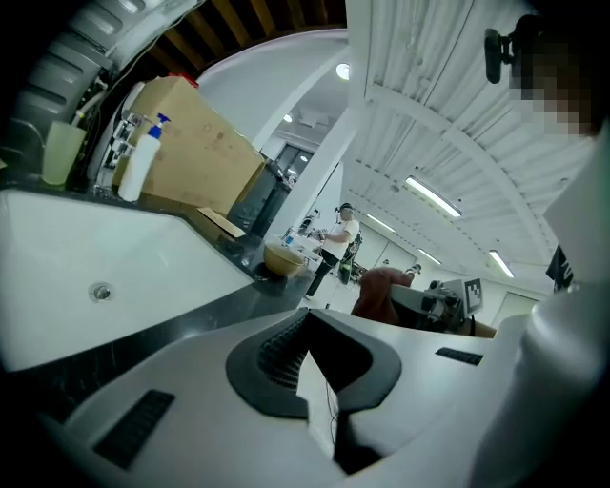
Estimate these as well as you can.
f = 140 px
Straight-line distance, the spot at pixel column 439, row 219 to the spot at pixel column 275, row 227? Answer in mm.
Roughly 3899 mm
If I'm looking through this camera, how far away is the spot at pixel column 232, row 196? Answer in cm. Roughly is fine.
Roughly 65 cm
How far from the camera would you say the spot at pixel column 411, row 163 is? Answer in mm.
Roughly 2068 mm
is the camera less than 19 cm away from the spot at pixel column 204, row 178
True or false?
False
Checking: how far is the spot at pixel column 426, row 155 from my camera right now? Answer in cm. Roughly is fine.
Roughly 169 cm
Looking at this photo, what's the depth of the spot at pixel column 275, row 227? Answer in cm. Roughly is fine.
Roughly 161 cm
